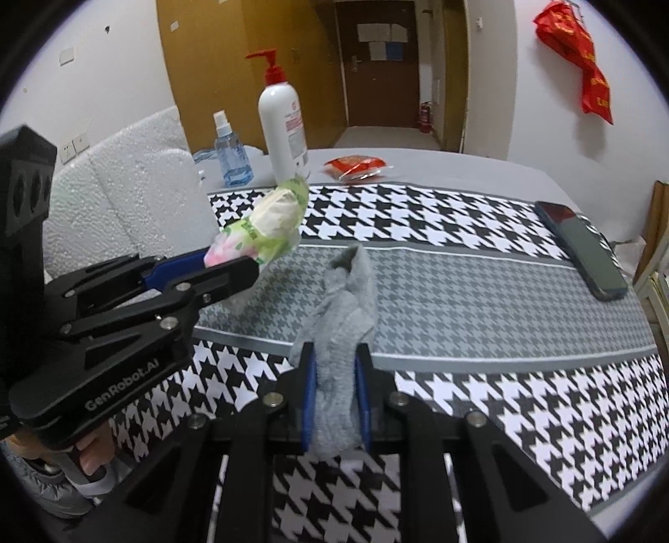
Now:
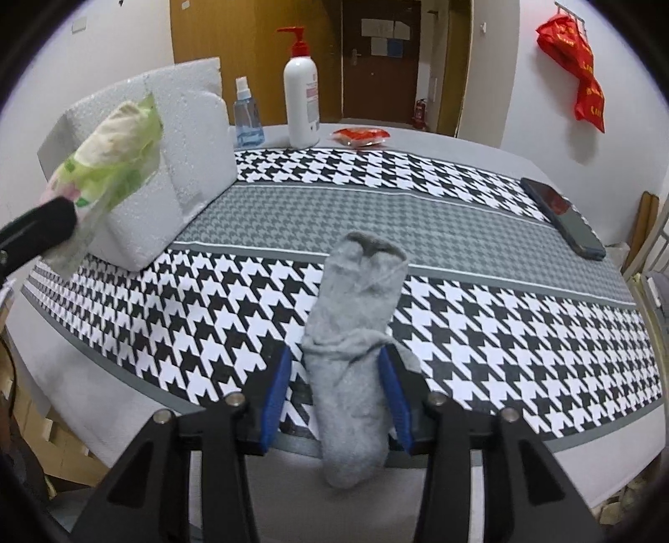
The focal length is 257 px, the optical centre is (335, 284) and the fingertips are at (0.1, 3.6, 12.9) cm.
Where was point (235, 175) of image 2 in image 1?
[216, 230]
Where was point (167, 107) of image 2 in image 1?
[122, 181]
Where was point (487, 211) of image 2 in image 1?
[496, 260]
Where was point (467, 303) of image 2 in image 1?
[458, 401]
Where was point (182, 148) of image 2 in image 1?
[148, 221]
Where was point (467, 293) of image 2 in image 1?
[460, 387]
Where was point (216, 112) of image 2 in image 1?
[182, 170]
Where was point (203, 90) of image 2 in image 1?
[162, 148]
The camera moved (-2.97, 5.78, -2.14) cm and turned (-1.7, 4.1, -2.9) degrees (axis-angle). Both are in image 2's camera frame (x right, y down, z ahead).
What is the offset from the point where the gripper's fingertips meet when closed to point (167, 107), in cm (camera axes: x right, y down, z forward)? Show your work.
In image 1: (122, 181)
Lens distortion: too large to triangulate
Estimated depth ≈ 14.2 cm
Right of the camera ≈ -14.1 cm
Down from the camera ≈ -14.9 cm
Offset = (right, down, depth) - fingertips = (-14.1, -14.9, 14.2) - (0.1, 3.6, 12.9) = (-14.2, -18.5, 1.3) cm
Between the fingers? no
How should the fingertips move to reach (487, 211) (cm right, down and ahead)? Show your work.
In image 1: (496, 260)
Lens distortion: too large to triangulate
Estimated depth ≈ 23.7 cm
Right of the camera ≈ 16.7 cm
Down from the camera ≈ -7.9 cm
Offset = (right, down, depth) - fingertips = (16.7, -7.9, 23.7) - (0.1, 3.6, 12.9) = (16.6, -11.5, 10.8) cm
Between the fingers? no
